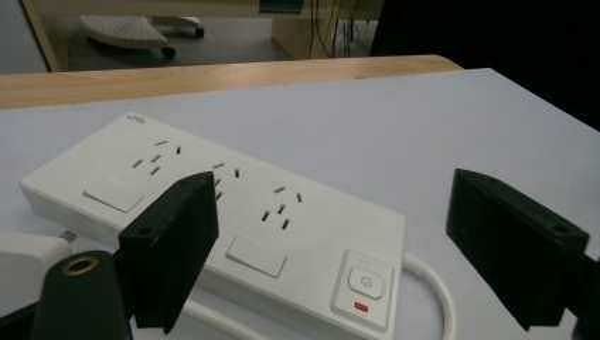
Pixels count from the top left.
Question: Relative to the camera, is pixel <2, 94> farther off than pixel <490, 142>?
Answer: no

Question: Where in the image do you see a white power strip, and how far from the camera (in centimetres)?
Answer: <239, 214>, 17.7 cm

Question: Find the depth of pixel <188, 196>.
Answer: approx. 8.1 cm

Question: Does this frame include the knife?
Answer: no

